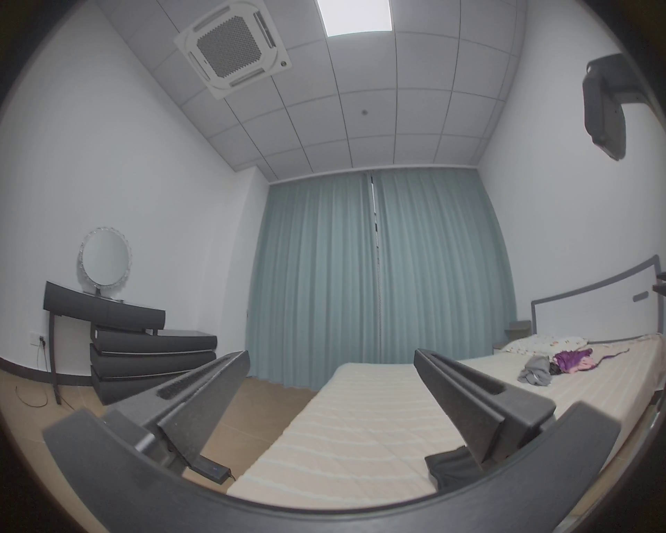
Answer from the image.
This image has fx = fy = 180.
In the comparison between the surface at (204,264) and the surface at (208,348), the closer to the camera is the surface at (208,348).
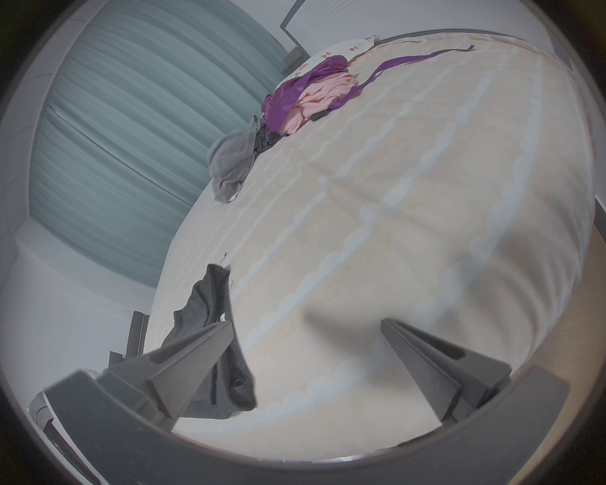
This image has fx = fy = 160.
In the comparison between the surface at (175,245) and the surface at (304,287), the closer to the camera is the surface at (304,287).
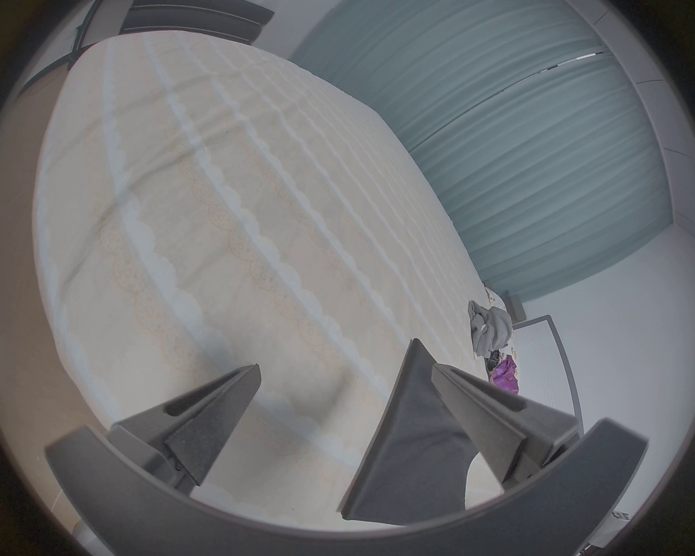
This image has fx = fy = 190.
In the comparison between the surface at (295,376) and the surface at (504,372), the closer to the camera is the surface at (295,376).
